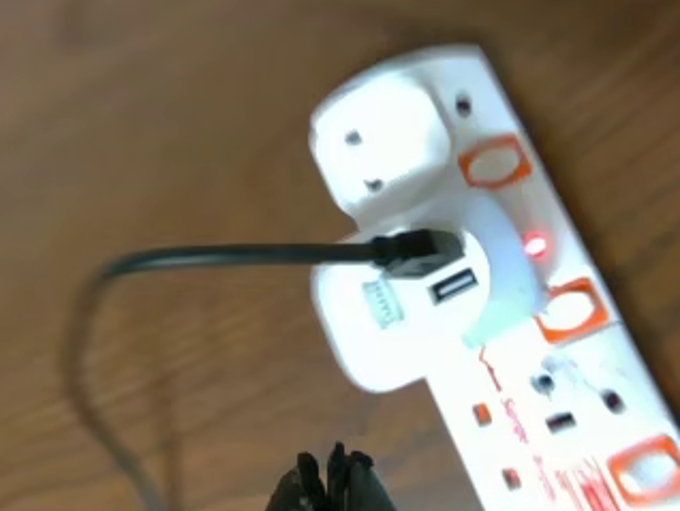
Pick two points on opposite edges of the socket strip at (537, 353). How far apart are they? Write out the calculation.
Physical size ≈ 6.6 cm
Endpoints: (436, 402), (620, 314)
Apparent size = √((620 − 436)² + (402 − 314)²) = 204 px
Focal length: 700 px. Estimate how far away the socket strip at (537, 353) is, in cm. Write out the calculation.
Distance = focal length × physical size ÷ apparent size = 700 × 6.6 ÷ 204 = 22.6 cm
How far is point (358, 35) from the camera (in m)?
0.283
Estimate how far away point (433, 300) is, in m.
0.206
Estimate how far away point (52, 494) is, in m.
0.345
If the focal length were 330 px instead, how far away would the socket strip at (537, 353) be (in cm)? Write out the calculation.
Distance = focal length × physical size ÷ apparent size = 330 × 6.6 ÷ 204 = 10.7 cm
